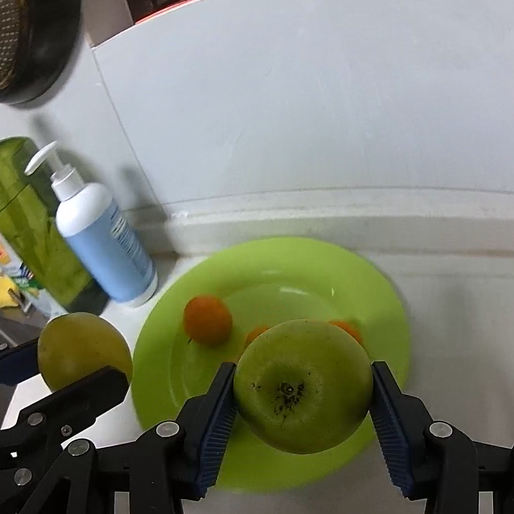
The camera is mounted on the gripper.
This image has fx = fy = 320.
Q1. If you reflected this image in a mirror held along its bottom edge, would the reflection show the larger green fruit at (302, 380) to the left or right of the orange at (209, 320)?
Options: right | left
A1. right

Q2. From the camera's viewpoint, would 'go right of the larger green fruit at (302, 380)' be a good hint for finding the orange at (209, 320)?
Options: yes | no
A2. no

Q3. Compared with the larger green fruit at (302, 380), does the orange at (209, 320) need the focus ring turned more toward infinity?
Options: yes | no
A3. yes

